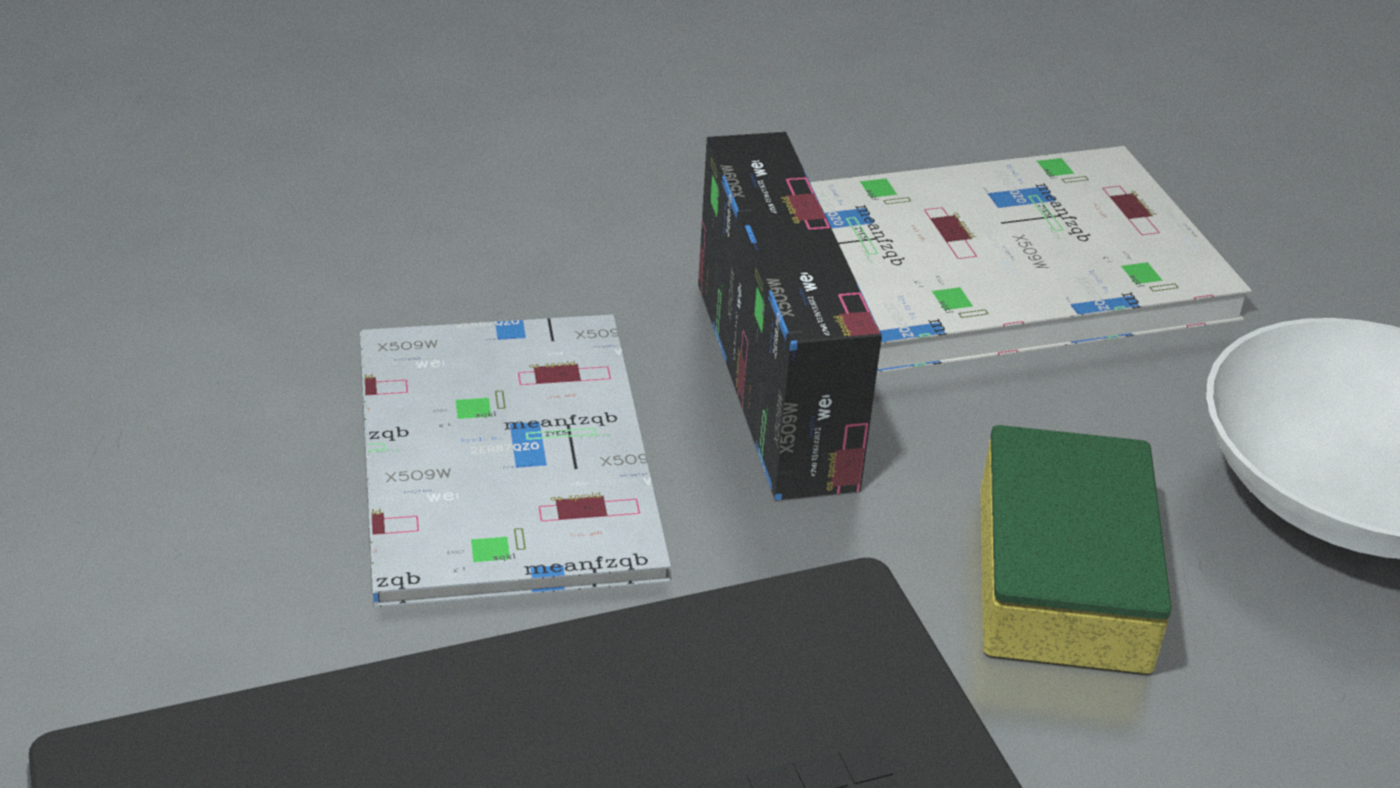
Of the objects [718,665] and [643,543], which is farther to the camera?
[643,543]

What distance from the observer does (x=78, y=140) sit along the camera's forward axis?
106.1 centimetres

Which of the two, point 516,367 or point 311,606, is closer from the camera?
point 311,606

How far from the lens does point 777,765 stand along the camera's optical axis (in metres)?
0.712

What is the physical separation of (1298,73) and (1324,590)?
0.489m

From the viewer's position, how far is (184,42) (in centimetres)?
115.6

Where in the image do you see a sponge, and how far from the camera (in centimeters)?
(1072, 550), 77.6 centimeters

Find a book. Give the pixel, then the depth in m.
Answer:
(1024,256), 0.981 m

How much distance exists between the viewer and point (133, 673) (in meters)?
0.748

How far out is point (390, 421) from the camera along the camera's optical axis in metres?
0.865

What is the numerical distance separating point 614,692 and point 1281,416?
371 mm

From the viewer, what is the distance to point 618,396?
2.912 feet

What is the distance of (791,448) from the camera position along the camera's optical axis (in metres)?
0.830

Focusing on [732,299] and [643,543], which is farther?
[732,299]

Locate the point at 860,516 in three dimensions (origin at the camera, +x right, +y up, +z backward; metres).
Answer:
(0.073, -0.055, -0.843)

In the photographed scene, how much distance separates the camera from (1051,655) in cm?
77.2

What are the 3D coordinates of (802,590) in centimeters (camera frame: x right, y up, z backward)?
(4.3, -8.3, -78.7)

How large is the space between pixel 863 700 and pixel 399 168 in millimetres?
465

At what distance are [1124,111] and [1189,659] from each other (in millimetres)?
466
